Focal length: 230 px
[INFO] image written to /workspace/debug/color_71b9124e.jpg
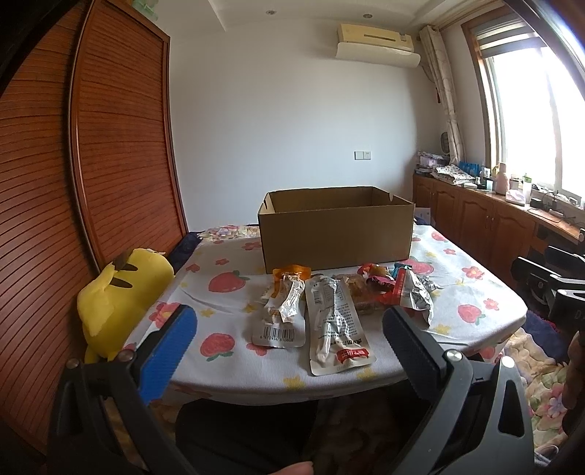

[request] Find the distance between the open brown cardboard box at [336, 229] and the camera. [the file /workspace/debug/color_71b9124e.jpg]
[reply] The distance between the lens and the open brown cardboard box at [336, 229] is 41.7 cm.
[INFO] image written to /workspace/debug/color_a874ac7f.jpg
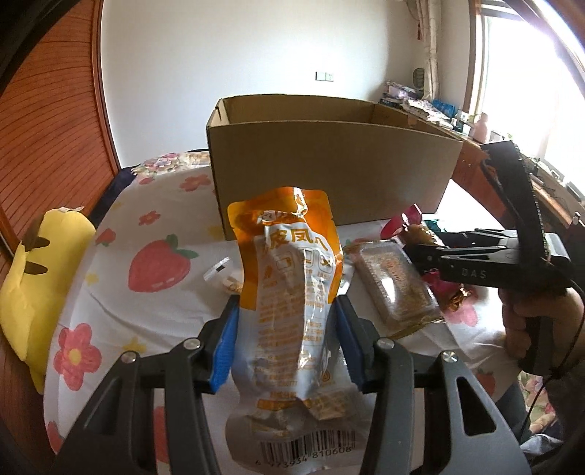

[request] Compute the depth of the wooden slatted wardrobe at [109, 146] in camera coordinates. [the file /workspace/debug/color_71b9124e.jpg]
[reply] The wooden slatted wardrobe at [109, 146] lies at roughly 60.0 cm from the camera.
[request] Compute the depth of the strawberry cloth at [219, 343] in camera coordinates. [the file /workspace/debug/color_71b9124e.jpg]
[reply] The range from the camera to the strawberry cloth at [219, 343] is 27.6 cm.
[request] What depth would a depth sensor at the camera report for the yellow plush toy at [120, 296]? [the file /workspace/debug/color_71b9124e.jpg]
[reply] The distance from the camera to the yellow plush toy at [120, 296] is 51.0 cm.
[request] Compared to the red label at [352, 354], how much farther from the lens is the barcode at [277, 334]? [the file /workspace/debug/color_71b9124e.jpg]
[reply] The range offset of the barcode at [277, 334] beyond the red label at [352, 354] is 4.5 cm.
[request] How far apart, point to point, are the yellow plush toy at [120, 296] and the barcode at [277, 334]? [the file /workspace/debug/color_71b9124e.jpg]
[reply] Between the yellow plush toy at [120, 296] and the barcode at [277, 334], the distance is 54.3 cm.
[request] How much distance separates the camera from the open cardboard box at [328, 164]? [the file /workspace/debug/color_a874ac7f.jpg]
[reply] Looking through the camera, the open cardboard box at [328, 164] is about 19.9 cm away.
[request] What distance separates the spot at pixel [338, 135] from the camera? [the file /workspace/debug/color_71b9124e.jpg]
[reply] Looking through the camera, the spot at pixel [338, 135] is about 195.0 cm away.
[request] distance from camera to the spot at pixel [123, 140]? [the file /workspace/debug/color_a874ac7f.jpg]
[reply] The range from the camera to the spot at pixel [123, 140] is 144.9 cm.
